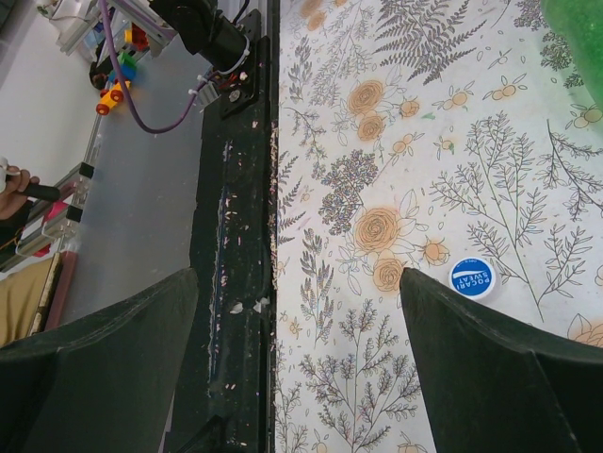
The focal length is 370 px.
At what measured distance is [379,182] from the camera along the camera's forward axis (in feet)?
1.062

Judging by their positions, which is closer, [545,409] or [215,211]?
[545,409]

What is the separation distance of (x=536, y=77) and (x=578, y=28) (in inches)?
2.24

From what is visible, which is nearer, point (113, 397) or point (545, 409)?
point (545, 409)

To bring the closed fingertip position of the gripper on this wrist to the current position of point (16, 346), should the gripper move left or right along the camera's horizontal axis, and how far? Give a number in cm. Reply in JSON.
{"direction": "left", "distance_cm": 5.7}

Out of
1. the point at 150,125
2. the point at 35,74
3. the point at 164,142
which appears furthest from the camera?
the point at 35,74

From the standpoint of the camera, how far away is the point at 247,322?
0.368 m

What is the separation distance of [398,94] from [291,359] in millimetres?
258

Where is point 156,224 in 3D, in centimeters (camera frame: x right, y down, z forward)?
(-21.2, -1.0, 54.1)

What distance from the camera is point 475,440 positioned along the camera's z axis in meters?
0.086

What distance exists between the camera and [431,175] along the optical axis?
29.6 centimetres

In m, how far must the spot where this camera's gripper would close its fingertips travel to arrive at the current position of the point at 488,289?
0.141

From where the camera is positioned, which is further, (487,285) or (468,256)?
(468,256)

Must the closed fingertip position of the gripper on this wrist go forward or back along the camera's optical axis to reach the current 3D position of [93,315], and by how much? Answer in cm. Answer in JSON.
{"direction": "back", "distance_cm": 5.2}

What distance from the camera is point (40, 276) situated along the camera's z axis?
0.801 metres

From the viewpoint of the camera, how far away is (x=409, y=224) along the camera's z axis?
0.292 meters

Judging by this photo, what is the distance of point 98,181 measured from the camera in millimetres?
762

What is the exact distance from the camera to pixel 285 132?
0.429 m

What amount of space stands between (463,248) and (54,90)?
4.430ft

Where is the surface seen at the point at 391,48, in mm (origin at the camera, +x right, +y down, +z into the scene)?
(91, -184, 372)

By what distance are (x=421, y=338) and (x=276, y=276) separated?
245mm

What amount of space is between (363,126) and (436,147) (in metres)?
0.083

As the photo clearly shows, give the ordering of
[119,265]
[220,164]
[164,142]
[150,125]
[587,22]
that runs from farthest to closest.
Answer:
[150,125] → [164,142] → [119,265] → [220,164] → [587,22]

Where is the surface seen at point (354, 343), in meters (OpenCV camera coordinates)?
(0.041, 0.087, 0.285)

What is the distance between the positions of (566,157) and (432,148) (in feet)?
0.306

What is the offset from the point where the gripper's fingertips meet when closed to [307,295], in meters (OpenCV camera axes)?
(0.007, 0.038, 0.179)

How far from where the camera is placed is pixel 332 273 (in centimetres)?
32.1
